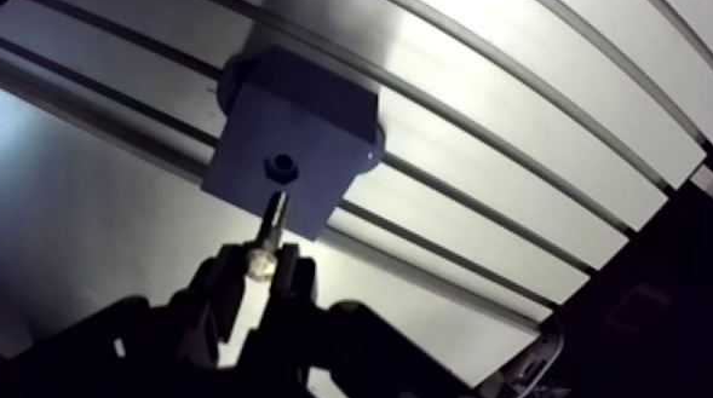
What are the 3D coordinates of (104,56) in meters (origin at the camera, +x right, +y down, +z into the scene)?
(-0.178, -0.103, 0.284)

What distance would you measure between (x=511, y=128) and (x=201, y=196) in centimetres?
22.7

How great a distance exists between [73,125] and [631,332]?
231.8 cm

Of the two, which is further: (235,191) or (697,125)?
(697,125)

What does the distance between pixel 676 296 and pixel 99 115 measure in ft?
7.453

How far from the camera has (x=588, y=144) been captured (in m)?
0.299

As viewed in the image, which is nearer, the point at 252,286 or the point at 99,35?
the point at 99,35

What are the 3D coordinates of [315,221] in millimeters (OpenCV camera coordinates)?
(-23, 13, 265)

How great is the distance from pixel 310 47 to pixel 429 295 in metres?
0.218

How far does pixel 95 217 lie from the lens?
35.2cm

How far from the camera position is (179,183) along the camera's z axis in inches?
12.88

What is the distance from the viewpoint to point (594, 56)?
0.262 meters

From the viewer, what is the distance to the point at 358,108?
0.854ft

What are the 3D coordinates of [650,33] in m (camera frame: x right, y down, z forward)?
(0.195, -0.111, 0.247)

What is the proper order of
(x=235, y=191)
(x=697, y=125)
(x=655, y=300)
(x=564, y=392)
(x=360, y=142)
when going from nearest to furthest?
(x=360, y=142) < (x=235, y=191) < (x=697, y=125) < (x=655, y=300) < (x=564, y=392)

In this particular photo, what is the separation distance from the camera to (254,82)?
8.84 inches

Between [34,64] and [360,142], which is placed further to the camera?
[34,64]

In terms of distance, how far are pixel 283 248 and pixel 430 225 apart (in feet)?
0.656

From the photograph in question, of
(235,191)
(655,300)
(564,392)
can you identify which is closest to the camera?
(235,191)

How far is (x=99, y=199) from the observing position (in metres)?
0.340

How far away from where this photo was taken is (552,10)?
0.832ft

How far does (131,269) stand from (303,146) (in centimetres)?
24.8

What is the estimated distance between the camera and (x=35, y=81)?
296 mm
